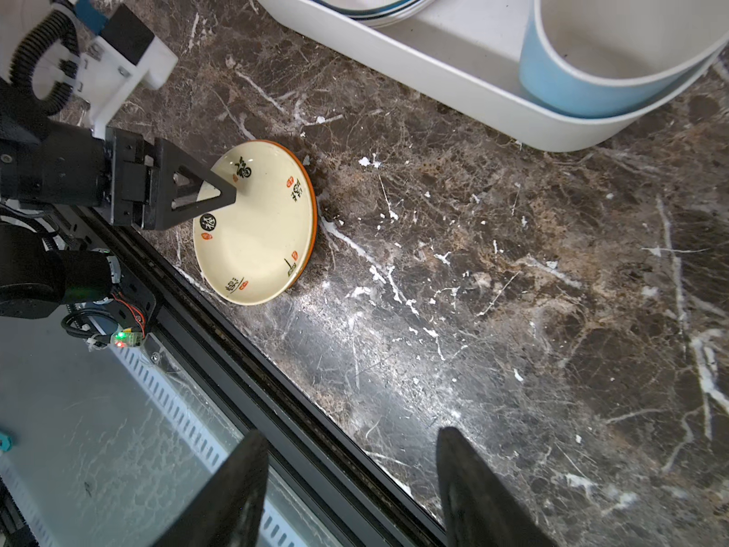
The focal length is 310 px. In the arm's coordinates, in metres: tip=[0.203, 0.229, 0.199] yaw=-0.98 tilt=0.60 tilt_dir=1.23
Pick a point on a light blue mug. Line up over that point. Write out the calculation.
Light blue mug: at (577, 94)
Where the gripper would land: (430, 333)
Gap right in the image ≈ 0.084 m
Gap up in the image ≈ 0.132 m
Image right, in the arm's axes = (cos(yaw), sin(yaw)) = (cos(-0.98), sin(-0.98)) = (0.557, -0.830)
Image up, in the arm's axes = (-sin(yaw), cos(yaw)) = (0.830, 0.557)
Move = gap right · image right + gap up · image up = 0.084 · (0.557, -0.830) + 0.132 · (0.830, 0.557) = (0.156, 0.004) m
Target = tip + move = (0.203, 0.229) + (0.156, 0.004) = (0.359, 0.233) m
Distance to move = √(0.156² + 0.004²) = 0.156 m
Already lined up (within 0.02 m)? 0.156 ≥ 0.02, so no
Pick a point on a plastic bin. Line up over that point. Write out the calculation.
Plastic bin: at (436, 80)
Where the gripper would land: (430, 333)
Gap right in the image ≈ 0.012 m
Gap up in the image ≈ 0.174 m
Image right, in the arm's axes = (cos(yaw), sin(yaw)) = (cos(-0.98), sin(-0.98)) = (0.557, -0.830)
Image up, in the arm's axes = (-sin(yaw), cos(yaw)) = (0.830, 0.557)
Move = gap right · image right + gap up · image up = 0.012 · (0.557, -0.830) + 0.174 · (0.830, 0.557) = (0.151, 0.087) m
Target = tip + move = (0.203, 0.229) + (0.151, 0.087) = (0.354, 0.316) m
Distance to move = √(0.151² + 0.087²) = 0.174 m
Already lined up (within 0.02 m)? 0.174 ≥ 0.02, so no
